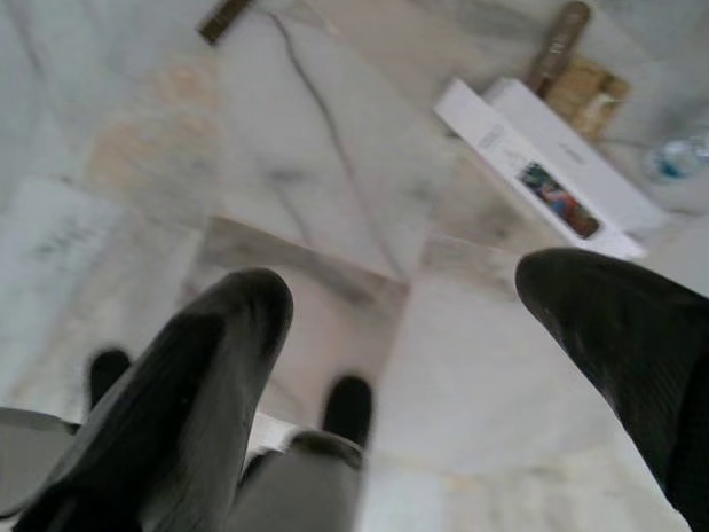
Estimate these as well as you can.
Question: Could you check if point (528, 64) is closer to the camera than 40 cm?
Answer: No

